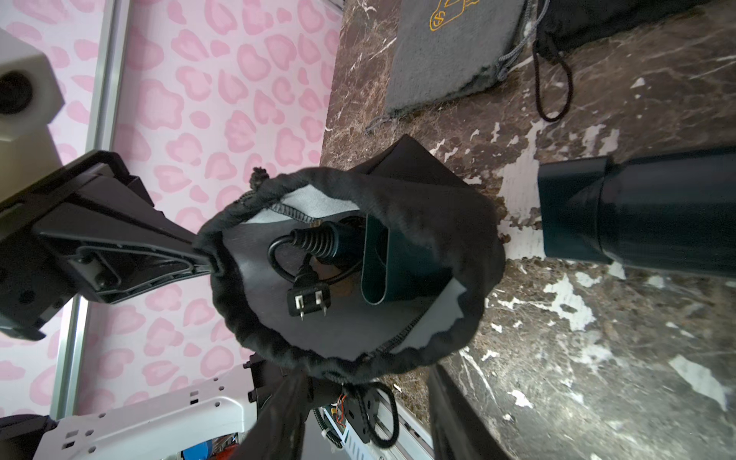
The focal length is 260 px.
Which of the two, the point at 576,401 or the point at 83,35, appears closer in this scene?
the point at 576,401

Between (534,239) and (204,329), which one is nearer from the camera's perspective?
(534,239)

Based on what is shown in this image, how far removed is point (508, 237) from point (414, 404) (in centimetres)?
22.0

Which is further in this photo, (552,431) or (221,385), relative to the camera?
(221,385)

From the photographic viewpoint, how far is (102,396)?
515 mm

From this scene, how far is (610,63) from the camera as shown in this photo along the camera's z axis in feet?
0.666

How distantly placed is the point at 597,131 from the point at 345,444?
0.484 m

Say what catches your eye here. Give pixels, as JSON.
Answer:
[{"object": "bagged dryer", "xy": [378, 263]}]

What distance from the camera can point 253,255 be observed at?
0.167 metres

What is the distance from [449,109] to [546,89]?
108 millimetres

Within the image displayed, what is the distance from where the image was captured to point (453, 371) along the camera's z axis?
282 millimetres

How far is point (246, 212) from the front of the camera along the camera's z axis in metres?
0.140

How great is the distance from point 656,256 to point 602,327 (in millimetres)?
76

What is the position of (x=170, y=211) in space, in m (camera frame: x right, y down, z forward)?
(-0.412, -0.038, 0.544)

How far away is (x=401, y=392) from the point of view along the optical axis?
0.338 meters

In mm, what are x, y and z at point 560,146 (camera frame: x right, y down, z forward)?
(170, -68, 224)

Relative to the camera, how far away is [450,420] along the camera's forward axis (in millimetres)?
69

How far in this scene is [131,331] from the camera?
1.738 ft
